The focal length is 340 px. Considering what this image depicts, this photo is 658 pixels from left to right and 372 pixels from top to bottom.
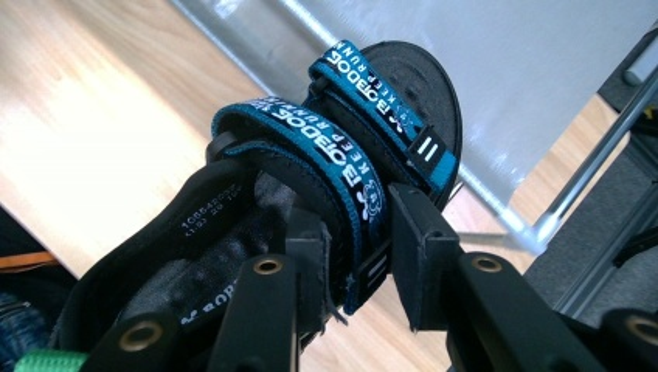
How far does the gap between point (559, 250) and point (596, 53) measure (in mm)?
1216

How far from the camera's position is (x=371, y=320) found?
1.237 feet

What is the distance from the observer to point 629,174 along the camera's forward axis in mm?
1283

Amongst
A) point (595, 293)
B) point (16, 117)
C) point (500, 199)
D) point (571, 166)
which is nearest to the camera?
point (500, 199)

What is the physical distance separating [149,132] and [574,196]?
391 millimetres

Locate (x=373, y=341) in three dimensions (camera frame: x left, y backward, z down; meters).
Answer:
(-0.051, -0.375, 0.173)

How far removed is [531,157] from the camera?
21.9cm

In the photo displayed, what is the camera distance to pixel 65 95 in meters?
0.359

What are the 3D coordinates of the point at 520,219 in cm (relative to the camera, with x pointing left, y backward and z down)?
(-12.0, -20.9, 2.0)

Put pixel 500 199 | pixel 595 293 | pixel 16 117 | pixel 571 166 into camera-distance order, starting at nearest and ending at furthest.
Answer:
pixel 500 199 < pixel 16 117 < pixel 571 166 < pixel 595 293

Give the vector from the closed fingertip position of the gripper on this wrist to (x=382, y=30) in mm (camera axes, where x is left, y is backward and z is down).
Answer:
(-26, -105, -110)

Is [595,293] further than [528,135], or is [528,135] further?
[595,293]

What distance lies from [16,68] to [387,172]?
0.442m

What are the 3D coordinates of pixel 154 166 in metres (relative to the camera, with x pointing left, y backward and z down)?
(0.188, -0.363, -0.022)

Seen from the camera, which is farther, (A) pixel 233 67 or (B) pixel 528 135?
(A) pixel 233 67

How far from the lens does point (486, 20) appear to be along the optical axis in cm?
23.0

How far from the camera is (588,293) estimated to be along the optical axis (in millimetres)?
1212

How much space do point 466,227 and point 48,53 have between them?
508 mm

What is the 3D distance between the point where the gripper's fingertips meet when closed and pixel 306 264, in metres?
0.042

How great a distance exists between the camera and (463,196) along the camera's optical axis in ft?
1.342

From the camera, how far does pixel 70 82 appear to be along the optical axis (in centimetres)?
36.1

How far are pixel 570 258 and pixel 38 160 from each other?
1.496 m

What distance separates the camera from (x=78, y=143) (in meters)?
0.355

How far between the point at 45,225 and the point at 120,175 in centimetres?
8.6

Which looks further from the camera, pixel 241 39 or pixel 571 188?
pixel 241 39

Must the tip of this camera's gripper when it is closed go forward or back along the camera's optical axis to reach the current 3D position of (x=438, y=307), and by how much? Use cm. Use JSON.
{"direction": "back", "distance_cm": 3.7}

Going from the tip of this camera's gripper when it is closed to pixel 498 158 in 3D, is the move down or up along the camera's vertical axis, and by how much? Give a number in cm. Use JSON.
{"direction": "up", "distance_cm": 2.6}
